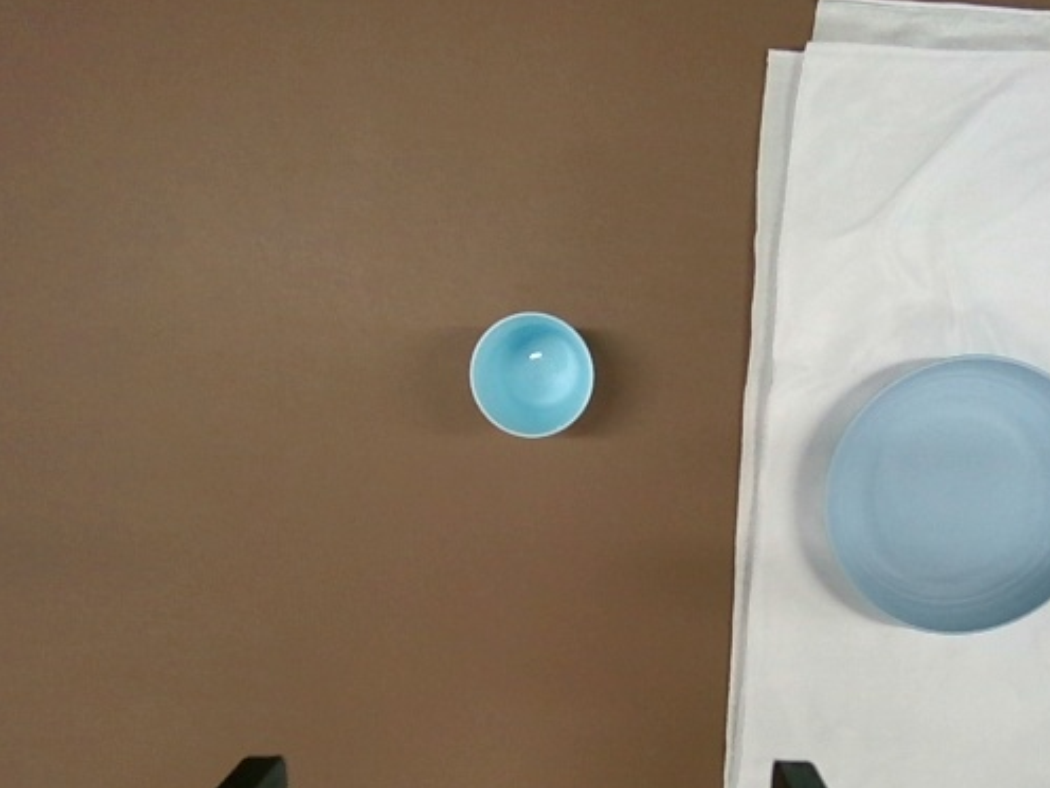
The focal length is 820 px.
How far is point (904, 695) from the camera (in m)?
0.615
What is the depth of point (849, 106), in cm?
54.5
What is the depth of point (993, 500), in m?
0.580
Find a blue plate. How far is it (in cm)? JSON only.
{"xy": [966, 477], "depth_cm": 57.8}
